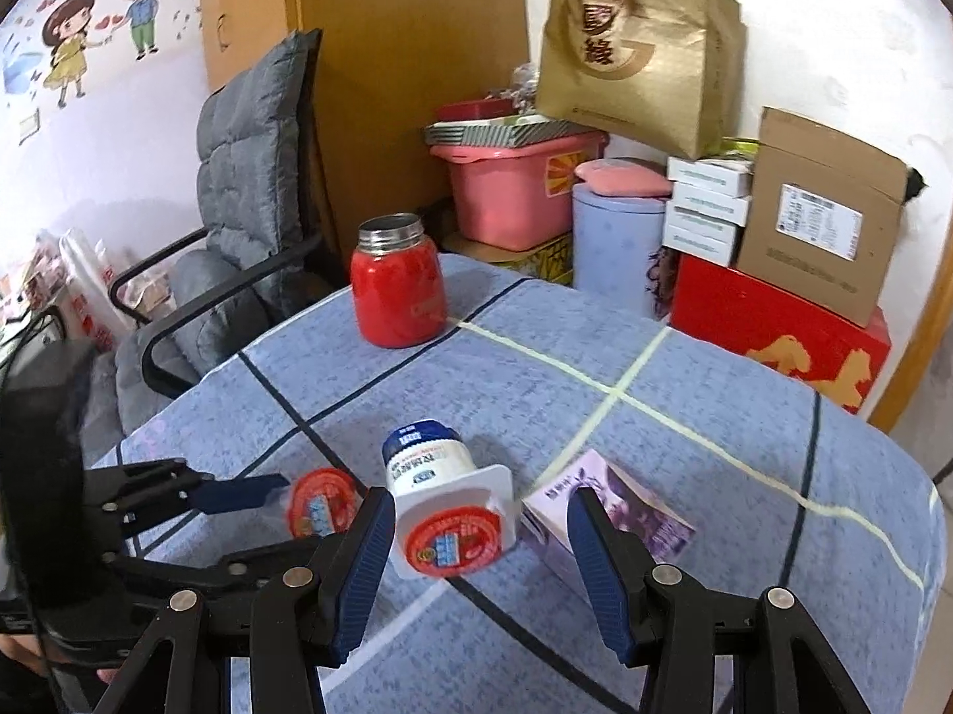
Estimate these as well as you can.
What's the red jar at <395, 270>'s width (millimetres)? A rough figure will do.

Close to 76 millimeters.

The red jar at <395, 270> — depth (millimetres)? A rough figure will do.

Depth: 306 millimeters.

